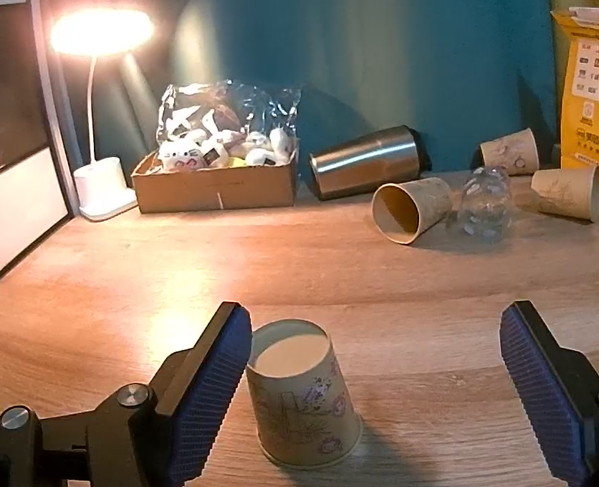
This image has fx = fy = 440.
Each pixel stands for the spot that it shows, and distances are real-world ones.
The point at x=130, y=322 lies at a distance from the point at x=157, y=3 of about 19 inches.
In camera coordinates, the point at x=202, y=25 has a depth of 25 inches.
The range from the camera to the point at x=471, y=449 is 10 inches.
